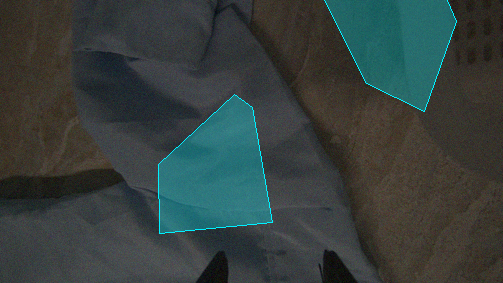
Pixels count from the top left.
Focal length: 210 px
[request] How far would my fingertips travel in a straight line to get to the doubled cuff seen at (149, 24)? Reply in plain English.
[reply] Distance from the fingertips to the doubled cuff seen at (149, 24): 18.8 cm.
